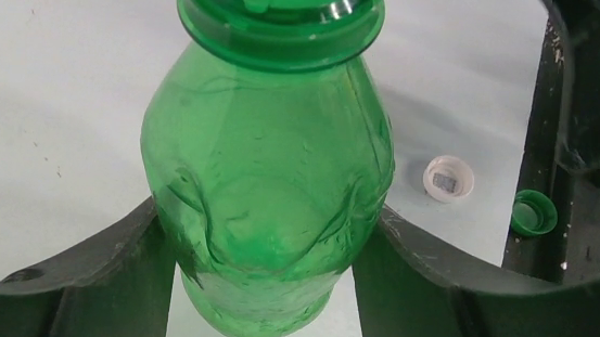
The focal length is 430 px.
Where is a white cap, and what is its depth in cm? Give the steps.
Pixel: (447, 178)
Edge pixels: (423, 179), (473, 179)
Size in the image = 473 - 423 = 50 px
True size: about 3.2 cm
Distance from the camera = focal length * true size / size in the image = 430 * 3.2 / 50 = 27.5 cm
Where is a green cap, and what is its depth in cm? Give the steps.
Pixel: (534, 212)
Edge pixels: (512, 212), (557, 212)
Size in the image = 557 - 512 = 45 px
True size: about 2.9 cm
Distance from the camera = focal length * true size / size in the image = 430 * 2.9 / 45 = 27.7 cm
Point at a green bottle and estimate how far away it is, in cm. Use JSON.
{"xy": [266, 142], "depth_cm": 8.1}
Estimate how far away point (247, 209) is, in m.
0.086
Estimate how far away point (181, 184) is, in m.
0.090
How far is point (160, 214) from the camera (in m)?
0.106
